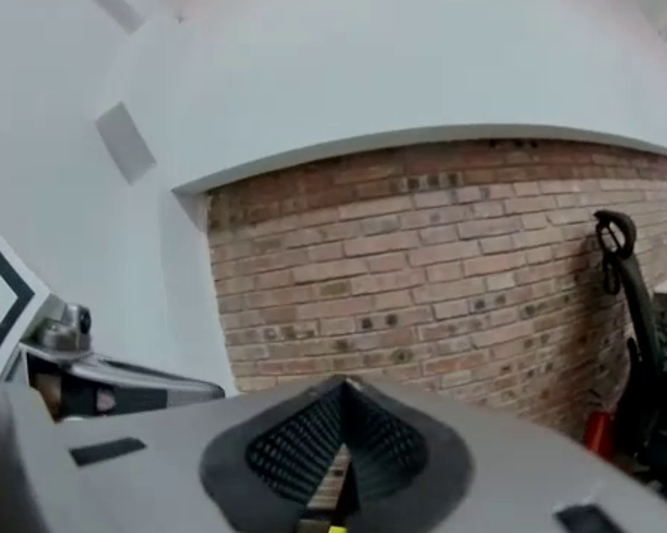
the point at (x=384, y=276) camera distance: 668 millimeters
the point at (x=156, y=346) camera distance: 565 millimeters
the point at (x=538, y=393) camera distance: 579 millimeters
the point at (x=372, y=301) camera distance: 673 millimeters
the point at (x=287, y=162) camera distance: 619 millimeters
